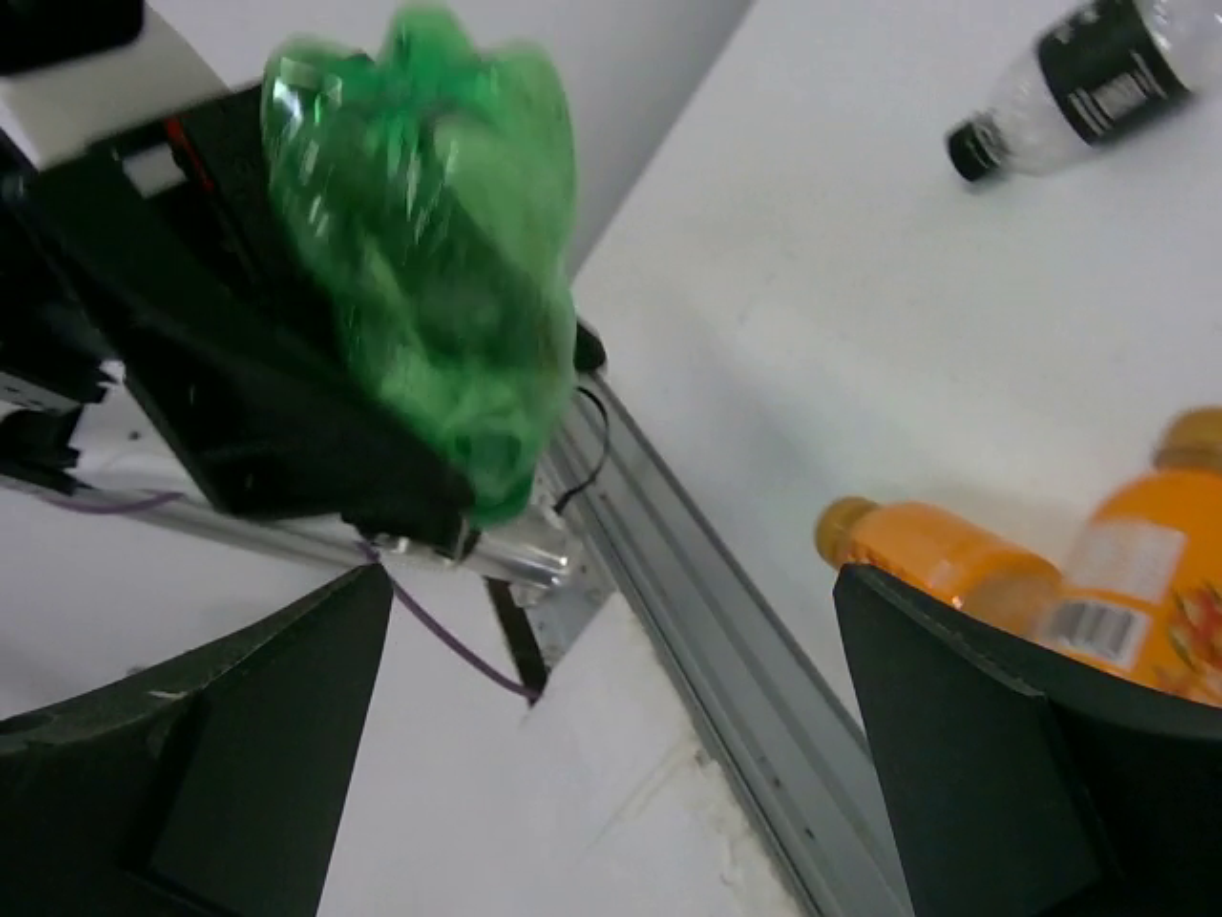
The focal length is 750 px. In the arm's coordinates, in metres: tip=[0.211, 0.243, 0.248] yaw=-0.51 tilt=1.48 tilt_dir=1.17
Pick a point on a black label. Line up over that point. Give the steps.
Black label: pixel (1104, 67)
Where the gripper would land: (1097, 760)
Error right in the picture ~ 0.116 m
Error up in the picture ~ 0.268 m
Picture right, in the arm's axes = (cos(yaw), sin(yaw)) = (cos(-0.51), sin(-0.51)) = (0.873, -0.488)
Picture up, in the arm's axes = (-sin(yaw), cos(yaw)) = (0.488, 0.873)
Move = error right * picture right + error up * picture up = 0.116 * (0.873, -0.488) + 0.268 * (0.488, 0.873) = (0.232, 0.177) m
Target = tip + move = (0.211, 0.243) + (0.232, 0.177) = (0.443, 0.420) m
Distance to move = sqrt(0.232**2 + 0.177**2) = 0.292 m
Lined up to begin with (within 0.02 m)? 0.292 >= 0.02, so no
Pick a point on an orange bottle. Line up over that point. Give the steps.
Orange bottle: pixel (1135, 612)
Where the gripper would land: (1097, 760)
Error right in the picture ~ 0.046 m
Error up in the picture ~ 0.028 m
Picture right, in the arm's axes = (cos(yaw), sin(yaw)) = (cos(-0.51), sin(-0.51)) = (0.873, -0.488)
Picture up, in the arm's axes = (-sin(yaw), cos(yaw)) = (0.488, 0.873)
Move = error right * picture right + error up * picture up = 0.046 * (0.873, -0.488) + 0.028 * (0.488, 0.873) = (0.054, 0.002) m
Target = tip + move = (0.211, 0.243) + (0.054, 0.002) = (0.265, 0.245) m
Distance to move = sqrt(0.054**2 + 0.002**2) = 0.054 m
Lined up to begin with (within 0.02 m)? 0.054 >= 0.02, so no
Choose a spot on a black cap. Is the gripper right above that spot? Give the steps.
Black cap: pixel (974, 161)
Where the gripper would land: (1097, 760)
Error right in the picture ~ 0.051 m (measured parallel to the ground, though from here the point appears left of the landing spot)
Error up in the picture ~ 0.291 m
Picture right, in the arm's axes = (cos(yaw), sin(yaw)) = (cos(-0.51), sin(-0.51)) = (0.873, -0.488)
Picture up, in the arm's axes = (-sin(yaw), cos(yaw)) = (0.488, 0.873)
Move = error right * picture right + error up * picture up = 0.051 * (0.873, -0.488) + 0.291 * (0.488, 0.873) = (0.187, 0.229) m
Target = tip + move = (0.211, 0.243) + (0.187, 0.229) = (0.398, 0.472) m
Distance to move = sqrt(0.187**2 + 0.229**2) = 0.296 m
Lined up (within 0.02 m)? 0.296 >= 0.02, so no
